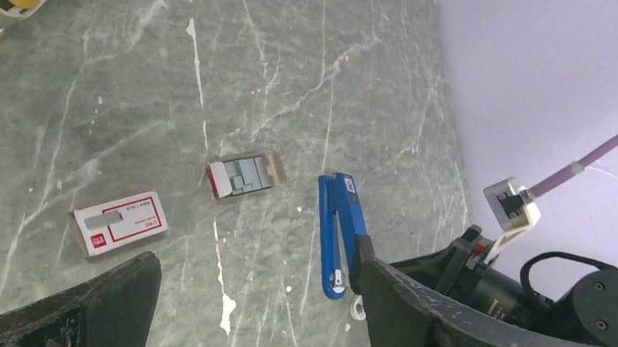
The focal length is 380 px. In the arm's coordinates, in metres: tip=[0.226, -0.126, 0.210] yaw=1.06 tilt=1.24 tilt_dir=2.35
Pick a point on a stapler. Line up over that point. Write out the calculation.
Stapler: at (338, 232)
Where the gripper would land: (102, 283)
Offset right in the image ~ 0.261 m
Offset up in the image ~ 0.075 m
Image right, in the arm's axes = (cos(yaw), sin(yaw)) = (cos(1.06), sin(1.06)) = (0.489, 0.872)
Image up, in the arm's axes = (-sin(yaw), cos(yaw)) = (-0.872, 0.489)
Move = offset right * image right + offset up * image up = 0.261 * (0.489, 0.872) + 0.075 * (-0.872, 0.489) = (0.062, 0.264) m
Goal = tip + move = (0.226, -0.126) + (0.062, 0.264) = (0.288, 0.138) m
Length of the move = sqrt(0.062**2 + 0.264**2) = 0.271 m
Lined up to begin with (within 0.02 m)? 0.271 >= 0.02, so no
